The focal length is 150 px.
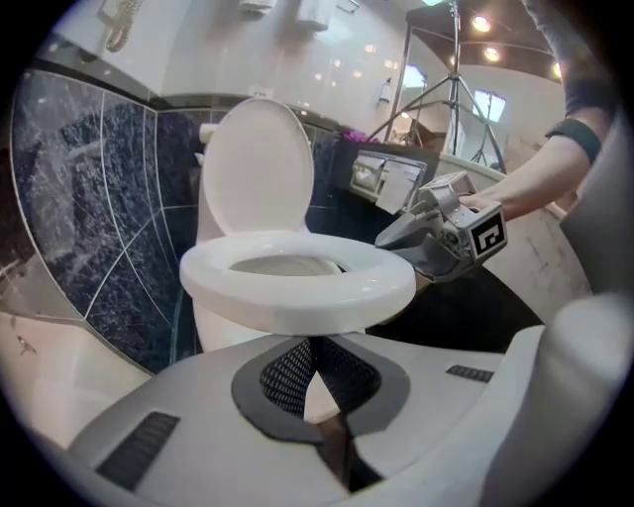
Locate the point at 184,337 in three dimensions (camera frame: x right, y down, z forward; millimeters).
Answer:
(-567, 377, 483)

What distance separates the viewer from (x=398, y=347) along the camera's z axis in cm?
6.8

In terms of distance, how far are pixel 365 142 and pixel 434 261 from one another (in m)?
0.582

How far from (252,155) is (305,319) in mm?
492

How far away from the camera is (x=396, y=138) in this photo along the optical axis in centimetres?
76.4

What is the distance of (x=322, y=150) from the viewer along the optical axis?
26.73 inches

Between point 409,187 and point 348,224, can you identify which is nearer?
point 409,187

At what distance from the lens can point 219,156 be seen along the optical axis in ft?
1.140

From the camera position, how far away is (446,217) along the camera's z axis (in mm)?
166

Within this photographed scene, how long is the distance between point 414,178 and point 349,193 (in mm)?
333

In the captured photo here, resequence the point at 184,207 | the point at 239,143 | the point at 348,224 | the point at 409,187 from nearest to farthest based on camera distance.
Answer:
the point at 239,143, the point at 409,187, the point at 184,207, the point at 348,224

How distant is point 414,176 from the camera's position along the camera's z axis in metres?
0.394

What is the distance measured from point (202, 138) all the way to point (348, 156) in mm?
612

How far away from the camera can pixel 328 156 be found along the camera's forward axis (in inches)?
28.03

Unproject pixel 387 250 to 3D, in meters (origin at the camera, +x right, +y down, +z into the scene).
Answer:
(0.127, -0.003, 0.240)

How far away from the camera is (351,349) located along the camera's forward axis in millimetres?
73

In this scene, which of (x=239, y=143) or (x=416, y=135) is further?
(x=416, y=135)
